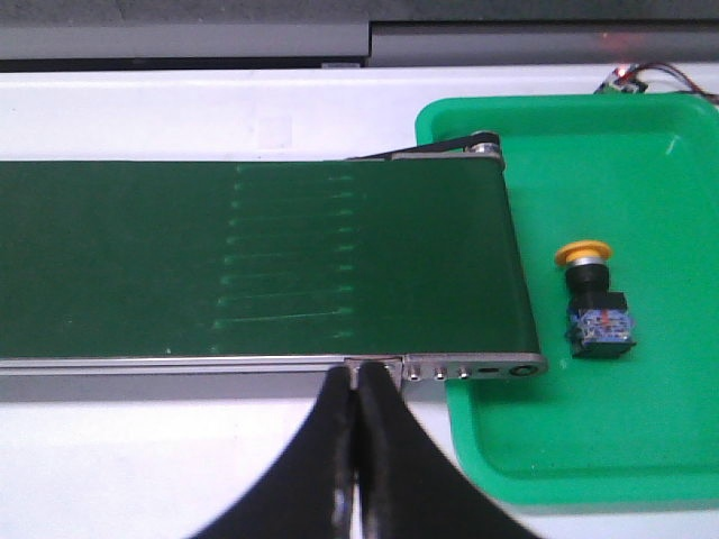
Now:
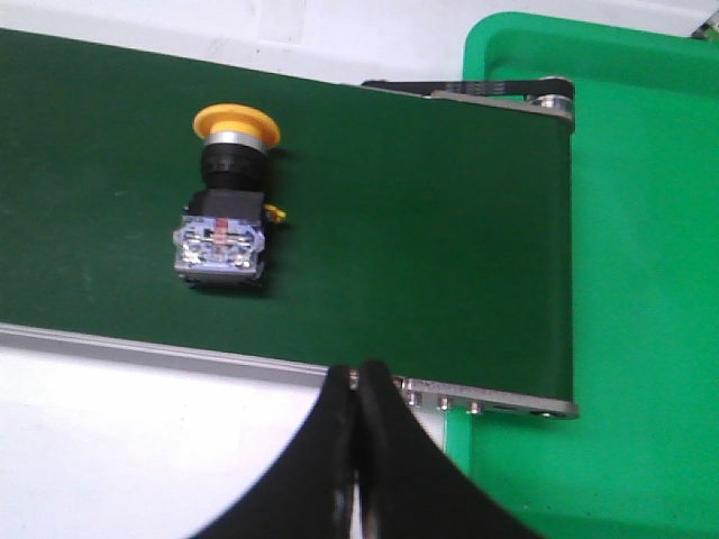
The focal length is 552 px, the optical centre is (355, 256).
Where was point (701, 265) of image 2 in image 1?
[639, 257]
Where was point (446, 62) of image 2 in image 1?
[404, 141]
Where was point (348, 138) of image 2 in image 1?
[335, 195]
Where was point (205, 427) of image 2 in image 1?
[255, 441]
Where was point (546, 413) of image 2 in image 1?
[523, 369]
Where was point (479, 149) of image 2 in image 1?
[434, 188]
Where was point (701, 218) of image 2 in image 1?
[631, 222]
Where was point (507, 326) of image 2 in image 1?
[477, 305]
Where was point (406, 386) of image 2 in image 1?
[405, 360]
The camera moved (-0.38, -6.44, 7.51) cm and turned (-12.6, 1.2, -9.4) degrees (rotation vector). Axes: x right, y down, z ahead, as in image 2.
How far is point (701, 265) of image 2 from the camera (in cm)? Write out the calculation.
In image 1: (639, 257)
Lens distortion: small
With the camera's turn undone = (639, 257) rotated by (12.6, -1.2, 9.4) degrees = (635, 181)
Shift in y = 181 - 265 = -84 px
Pixels from centre = 181 - 256 = -75 px
Depth = (focal length × move down - pixels from centre × move ahead) / shift = (552 × (-6.44) - (-75) × 7.51) / (-84) = (-3554.88 - (-563.25)) / (-84) = -2991.63 / (-84) = 35.6 cm
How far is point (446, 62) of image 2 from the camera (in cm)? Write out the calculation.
In image 1: (404, 141)
Lens distortion: small
With the camera's turn undone = (404, 141) rotated by (12.6, -1.2, 9.4) degrees = (425, 17)
Shift in y = 17 - 62 = -45 px
Pixels from centre = 17 - 256 = -239 px
Depth = (focal length × move down - pixels from centre × move ahead) / shift = (552 × (-6.44) - (-239) × 7.51) / (-45) = (-3554.88 - (-1794.89)) / (-45) = -1759.99 / (-45) = 39.1 cm
